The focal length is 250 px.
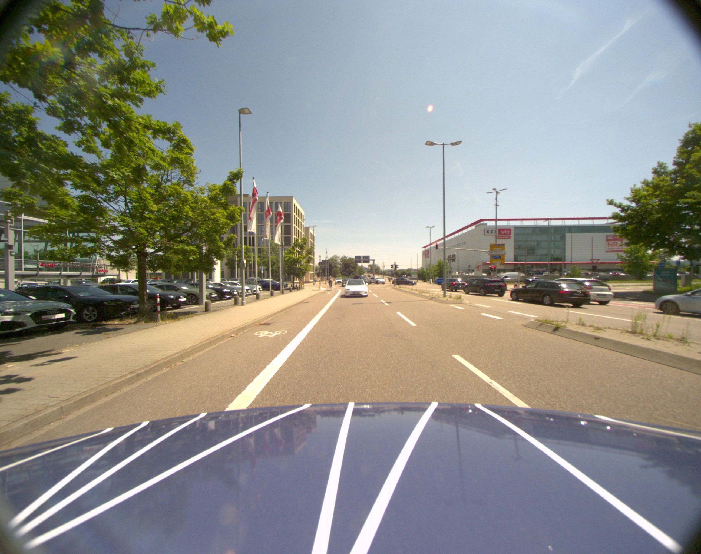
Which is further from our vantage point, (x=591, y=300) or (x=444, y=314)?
(x=591, y=300)

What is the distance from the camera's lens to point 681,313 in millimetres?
10701

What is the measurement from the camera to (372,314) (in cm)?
1082

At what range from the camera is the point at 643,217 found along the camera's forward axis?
2397 centimetres

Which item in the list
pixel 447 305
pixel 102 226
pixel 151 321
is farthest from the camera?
pixel 447 305

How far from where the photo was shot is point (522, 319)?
9049mm

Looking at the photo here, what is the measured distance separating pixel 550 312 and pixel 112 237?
17.6 meters

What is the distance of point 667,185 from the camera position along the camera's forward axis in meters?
20.1

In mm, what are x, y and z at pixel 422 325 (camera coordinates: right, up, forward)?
(2381, -1540, 8267)

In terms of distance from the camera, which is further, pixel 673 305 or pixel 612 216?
pixel 612 216

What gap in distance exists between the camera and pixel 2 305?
711 centimetres

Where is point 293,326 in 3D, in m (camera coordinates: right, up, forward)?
(-2.08, -1.66, 8.82)

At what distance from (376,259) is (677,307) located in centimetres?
5030

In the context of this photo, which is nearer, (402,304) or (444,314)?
(444,314)

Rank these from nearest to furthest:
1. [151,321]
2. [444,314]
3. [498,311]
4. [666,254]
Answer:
[151,321] → [444,314] → [498,311] → [666,254]

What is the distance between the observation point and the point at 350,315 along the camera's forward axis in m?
10.9

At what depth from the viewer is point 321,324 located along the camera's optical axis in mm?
8986

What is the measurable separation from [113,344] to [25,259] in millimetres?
23734

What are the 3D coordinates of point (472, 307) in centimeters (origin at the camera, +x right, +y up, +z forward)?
(625, -142, 1270)

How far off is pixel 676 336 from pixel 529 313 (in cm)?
430

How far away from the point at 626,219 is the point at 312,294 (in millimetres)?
30811

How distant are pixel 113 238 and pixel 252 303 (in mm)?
7632

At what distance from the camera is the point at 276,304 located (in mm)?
14954
